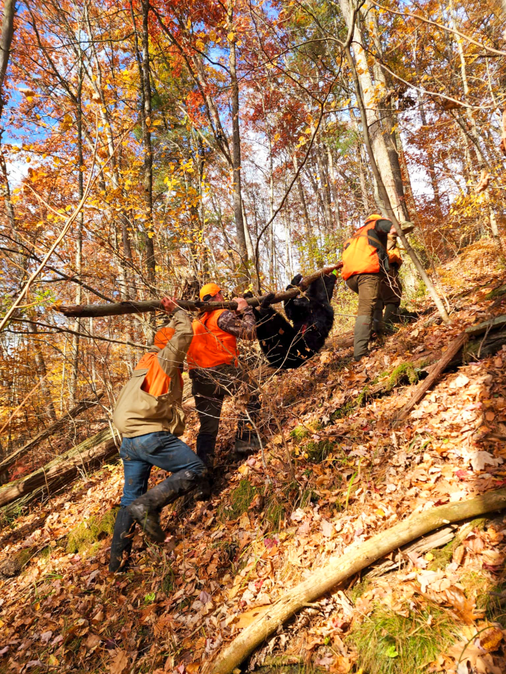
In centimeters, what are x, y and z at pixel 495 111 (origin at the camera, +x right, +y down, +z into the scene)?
(439, -409, 600)

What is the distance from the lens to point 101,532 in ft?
15.2

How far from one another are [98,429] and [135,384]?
475 cm

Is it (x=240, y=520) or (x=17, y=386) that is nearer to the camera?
(x=240, y=520)

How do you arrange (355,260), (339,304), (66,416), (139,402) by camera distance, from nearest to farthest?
(139,402)
(355,260)
(66,416)
(339,304)

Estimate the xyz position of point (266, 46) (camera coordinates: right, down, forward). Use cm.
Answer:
(50, -1094, 1250)

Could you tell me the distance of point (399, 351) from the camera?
181 inches

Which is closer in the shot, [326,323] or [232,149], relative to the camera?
[326,323]

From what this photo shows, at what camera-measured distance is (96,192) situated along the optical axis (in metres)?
7.13

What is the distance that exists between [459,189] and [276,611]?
8.24 meters

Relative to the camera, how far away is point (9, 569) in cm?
464

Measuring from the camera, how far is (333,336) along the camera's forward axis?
6387mm

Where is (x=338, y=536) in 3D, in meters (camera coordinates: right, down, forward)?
(0.73, 1.71, 2.84)

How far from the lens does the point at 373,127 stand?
6.04 metres

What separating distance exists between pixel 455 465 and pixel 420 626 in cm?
123

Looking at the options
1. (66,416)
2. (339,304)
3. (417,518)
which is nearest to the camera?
(417,518)

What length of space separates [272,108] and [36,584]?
18196mm

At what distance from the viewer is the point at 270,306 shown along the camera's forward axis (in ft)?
17.4

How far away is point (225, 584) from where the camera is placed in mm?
3059

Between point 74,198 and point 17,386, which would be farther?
point 74,198

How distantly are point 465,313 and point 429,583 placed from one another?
3.51 meters

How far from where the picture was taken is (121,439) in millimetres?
6512

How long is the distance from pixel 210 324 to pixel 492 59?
10614 millimetres
